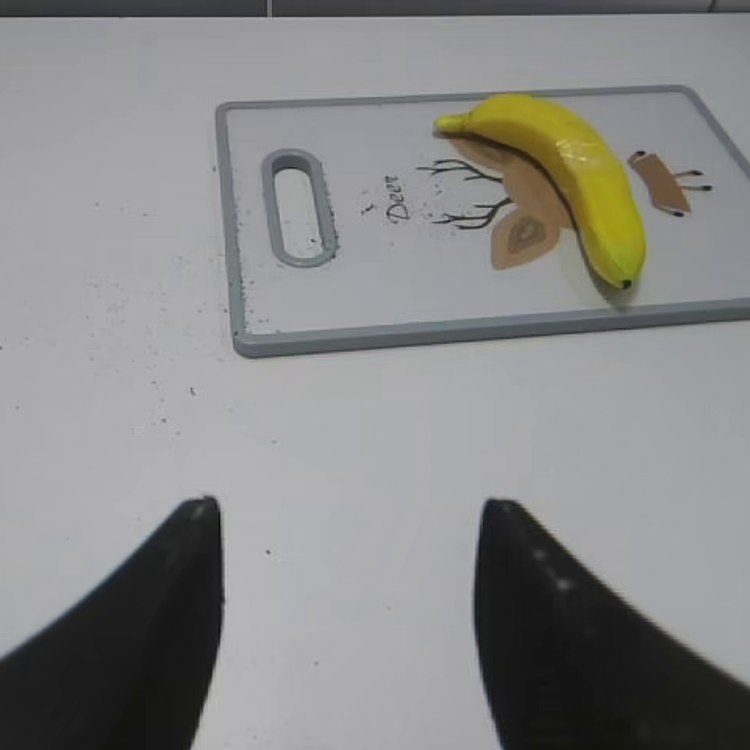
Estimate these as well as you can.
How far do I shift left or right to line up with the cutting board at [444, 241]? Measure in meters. right: 0.063
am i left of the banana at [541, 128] Yes
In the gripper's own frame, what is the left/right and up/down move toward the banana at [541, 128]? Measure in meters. right: 0.126, up: 0.035
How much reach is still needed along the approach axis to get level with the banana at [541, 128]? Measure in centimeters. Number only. 40.4
